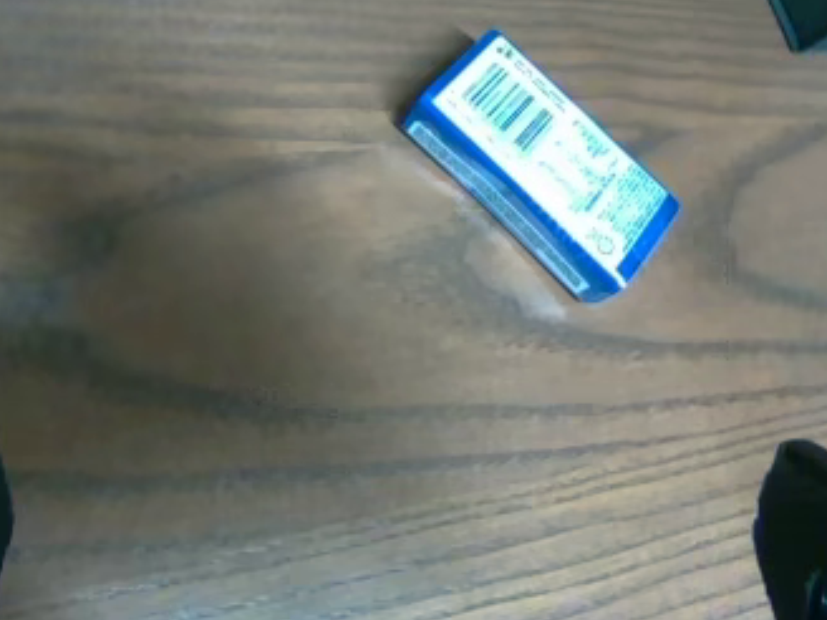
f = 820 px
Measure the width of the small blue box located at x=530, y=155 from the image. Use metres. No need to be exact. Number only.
0.04
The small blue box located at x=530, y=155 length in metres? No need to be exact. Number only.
0.07
